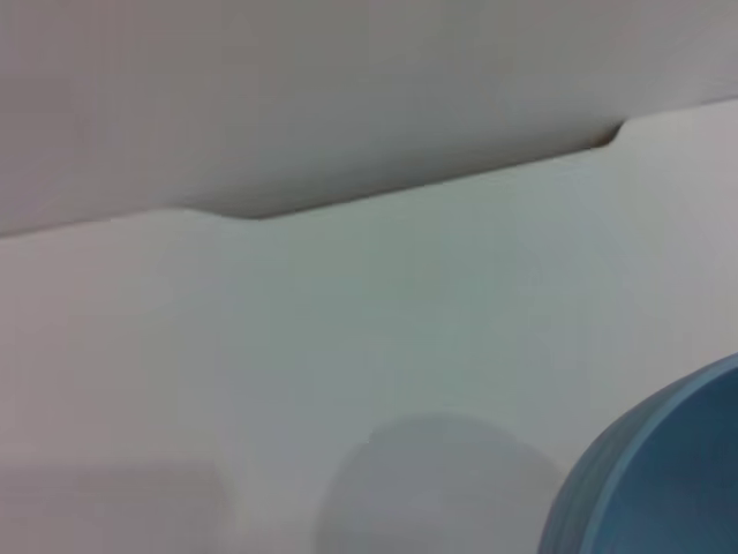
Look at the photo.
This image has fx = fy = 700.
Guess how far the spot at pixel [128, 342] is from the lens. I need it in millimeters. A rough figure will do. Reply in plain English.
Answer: About 375 mm from the camera.
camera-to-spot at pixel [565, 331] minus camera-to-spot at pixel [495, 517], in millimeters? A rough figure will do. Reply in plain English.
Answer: About 84 mm further away.
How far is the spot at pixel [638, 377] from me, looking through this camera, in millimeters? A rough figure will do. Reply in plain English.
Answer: Its depth is about 402 mm.
